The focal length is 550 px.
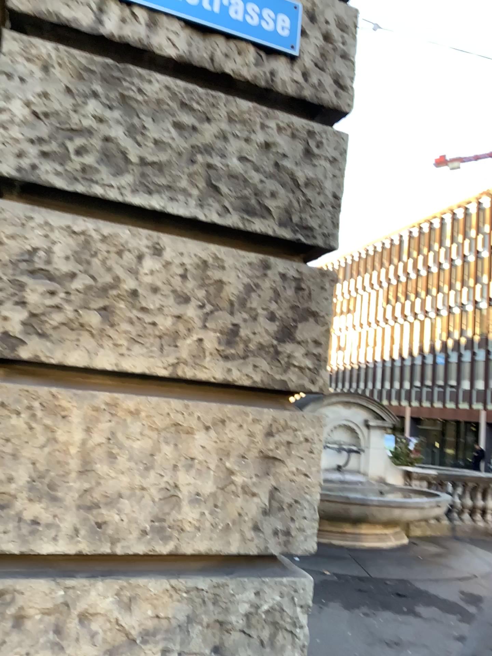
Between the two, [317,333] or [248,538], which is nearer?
[248,538]

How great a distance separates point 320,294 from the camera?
6.13 ft

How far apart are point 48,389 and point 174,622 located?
2.50ft

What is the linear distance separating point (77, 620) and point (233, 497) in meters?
0.54

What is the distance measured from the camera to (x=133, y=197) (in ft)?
5.53

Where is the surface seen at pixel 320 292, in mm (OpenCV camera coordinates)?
(257, -98, 1868)

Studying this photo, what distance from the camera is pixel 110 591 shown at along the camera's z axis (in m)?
1.53

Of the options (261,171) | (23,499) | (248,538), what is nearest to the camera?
(23,499)

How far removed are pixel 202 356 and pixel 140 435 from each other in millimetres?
299

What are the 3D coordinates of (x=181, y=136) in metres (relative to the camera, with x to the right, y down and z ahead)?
(-0.20, -0.60, 1.76)

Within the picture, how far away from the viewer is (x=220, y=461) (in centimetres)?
168

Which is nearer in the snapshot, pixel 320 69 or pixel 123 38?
pixel 123 38

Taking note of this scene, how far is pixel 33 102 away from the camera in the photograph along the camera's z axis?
161 centimetres

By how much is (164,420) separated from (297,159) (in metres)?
1.01

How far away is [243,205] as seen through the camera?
1811 millimetres

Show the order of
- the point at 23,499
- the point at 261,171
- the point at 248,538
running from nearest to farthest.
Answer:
the point at 23,499 < the point at 248,538 < the point at 261,171

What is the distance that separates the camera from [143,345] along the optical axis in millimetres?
1641

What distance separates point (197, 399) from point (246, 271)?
0.44 m

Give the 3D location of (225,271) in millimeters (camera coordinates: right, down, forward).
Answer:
(-63, -159, 1761)

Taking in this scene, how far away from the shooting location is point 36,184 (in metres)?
1.63

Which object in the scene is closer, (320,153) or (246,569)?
(246,569)

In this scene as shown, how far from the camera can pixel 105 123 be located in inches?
66.3

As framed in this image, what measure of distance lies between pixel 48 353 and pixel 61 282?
210 millimetres
